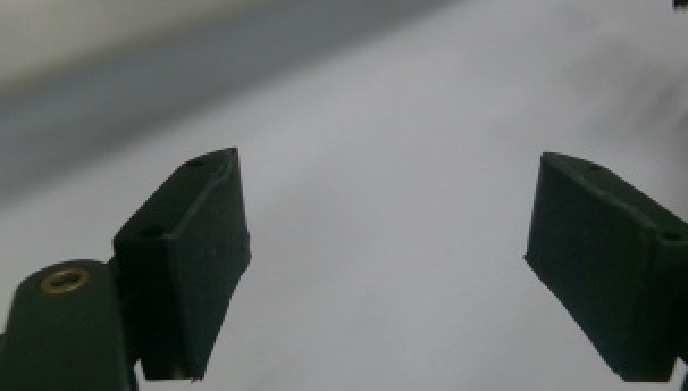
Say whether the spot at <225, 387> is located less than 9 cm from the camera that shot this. no
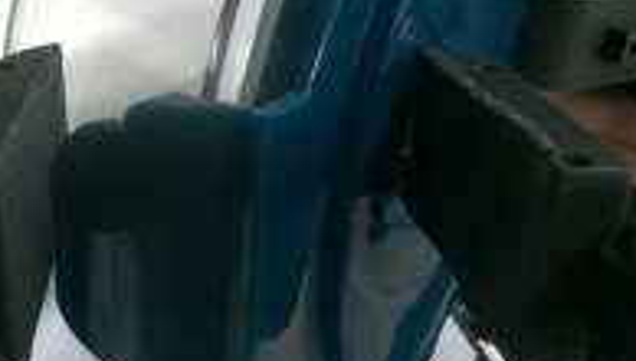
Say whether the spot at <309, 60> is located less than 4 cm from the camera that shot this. no
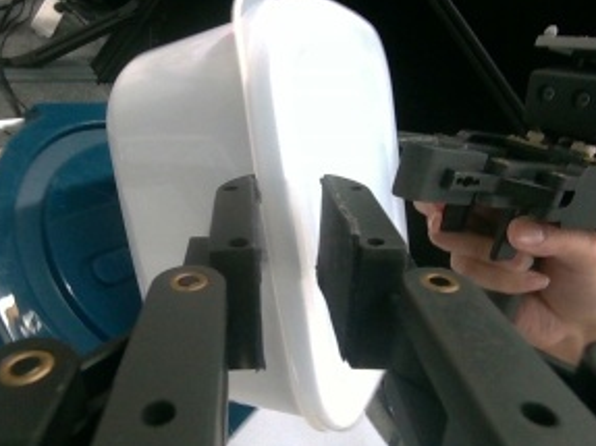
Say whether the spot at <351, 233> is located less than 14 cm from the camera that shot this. yes
